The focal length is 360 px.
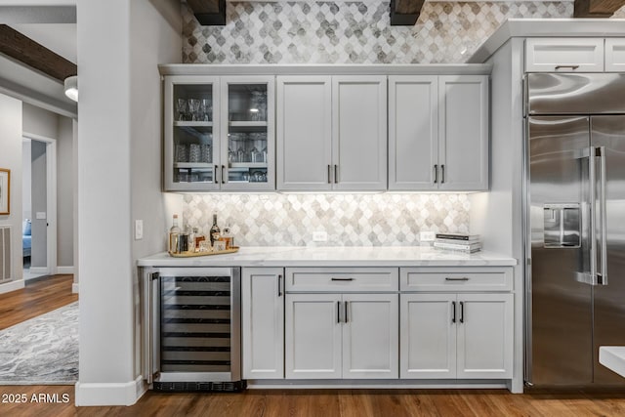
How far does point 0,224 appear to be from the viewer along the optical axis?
5402mm

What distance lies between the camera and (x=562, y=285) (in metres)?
2.48

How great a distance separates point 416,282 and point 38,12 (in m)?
3.34

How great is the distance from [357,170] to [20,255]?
229 inches

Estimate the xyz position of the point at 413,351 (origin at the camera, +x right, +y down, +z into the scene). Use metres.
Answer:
(0.72, 1.02, 2.55)

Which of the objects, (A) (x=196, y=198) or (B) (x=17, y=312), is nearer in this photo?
(A) (x=196, y=198)

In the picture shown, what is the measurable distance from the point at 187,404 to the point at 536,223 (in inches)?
106

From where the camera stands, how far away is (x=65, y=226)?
6895 mm

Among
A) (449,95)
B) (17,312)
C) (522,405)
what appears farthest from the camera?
(17,312)

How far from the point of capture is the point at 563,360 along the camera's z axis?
2.48 metres

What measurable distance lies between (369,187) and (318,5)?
1.83 metres

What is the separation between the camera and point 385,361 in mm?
2549

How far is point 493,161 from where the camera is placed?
9.27ft

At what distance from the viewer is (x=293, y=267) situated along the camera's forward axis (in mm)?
2555

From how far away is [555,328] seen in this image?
249cm

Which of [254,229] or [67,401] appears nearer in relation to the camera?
[67,401]

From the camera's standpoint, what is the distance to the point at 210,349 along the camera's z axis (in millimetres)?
2549

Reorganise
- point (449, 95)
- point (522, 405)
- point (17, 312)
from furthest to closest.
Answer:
point (17, 312)
point (449, 95)
point (522, 405)

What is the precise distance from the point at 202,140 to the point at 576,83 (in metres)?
2.79

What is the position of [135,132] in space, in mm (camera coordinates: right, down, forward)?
(-1236, -531, 2494)

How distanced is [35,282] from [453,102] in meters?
6.99

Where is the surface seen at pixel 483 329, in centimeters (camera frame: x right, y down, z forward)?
(121, 86, 254)

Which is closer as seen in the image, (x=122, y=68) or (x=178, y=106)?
(x=122, y=68)
